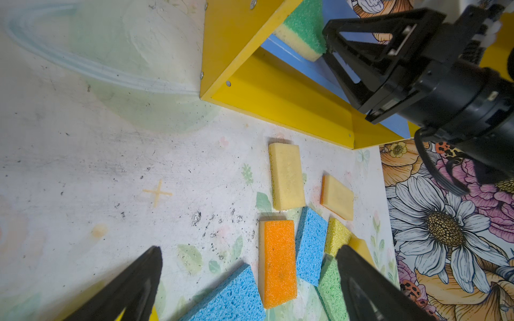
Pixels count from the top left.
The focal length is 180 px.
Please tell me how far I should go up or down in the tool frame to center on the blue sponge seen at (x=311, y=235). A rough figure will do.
21 cm down
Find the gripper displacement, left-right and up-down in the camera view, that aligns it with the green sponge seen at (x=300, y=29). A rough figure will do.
5 cm right, 11 cm up
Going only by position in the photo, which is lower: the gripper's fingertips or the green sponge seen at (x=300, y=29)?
the gripper's fingertips
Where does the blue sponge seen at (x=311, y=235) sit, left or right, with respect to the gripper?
right
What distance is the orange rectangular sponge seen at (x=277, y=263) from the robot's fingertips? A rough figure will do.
23 cm
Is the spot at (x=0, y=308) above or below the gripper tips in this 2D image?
below
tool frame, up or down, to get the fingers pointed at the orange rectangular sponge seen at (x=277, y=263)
down
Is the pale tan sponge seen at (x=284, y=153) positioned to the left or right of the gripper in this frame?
right
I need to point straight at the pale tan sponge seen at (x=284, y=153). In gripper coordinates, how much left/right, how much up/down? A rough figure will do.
7 cm right, 7 cm down
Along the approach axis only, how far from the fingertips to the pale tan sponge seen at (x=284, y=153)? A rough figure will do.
25 cm
